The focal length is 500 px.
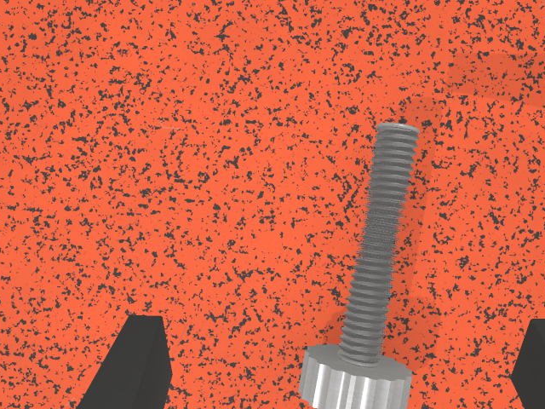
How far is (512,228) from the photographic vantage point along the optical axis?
244mm

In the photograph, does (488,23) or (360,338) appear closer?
(360,338)

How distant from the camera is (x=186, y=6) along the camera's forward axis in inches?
9.86

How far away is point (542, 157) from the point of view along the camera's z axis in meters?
0.24

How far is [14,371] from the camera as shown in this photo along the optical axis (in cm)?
24.9

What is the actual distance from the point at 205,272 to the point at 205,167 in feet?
0.17

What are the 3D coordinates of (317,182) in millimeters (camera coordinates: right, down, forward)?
(22, -11, 247)

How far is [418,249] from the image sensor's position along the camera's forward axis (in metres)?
0.24

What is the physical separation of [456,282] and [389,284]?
4.8cm

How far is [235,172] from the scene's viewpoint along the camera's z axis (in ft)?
0.81

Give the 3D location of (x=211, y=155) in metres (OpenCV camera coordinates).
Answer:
(-0.030, -0.025, 0.249)

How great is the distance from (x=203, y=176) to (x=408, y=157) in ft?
0.33

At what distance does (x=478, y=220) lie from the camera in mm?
244

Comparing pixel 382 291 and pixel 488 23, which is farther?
pixel 488 23

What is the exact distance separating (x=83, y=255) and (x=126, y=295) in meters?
0.03

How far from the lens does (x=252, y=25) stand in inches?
9.82

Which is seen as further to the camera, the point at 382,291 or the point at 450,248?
the point at 450,248
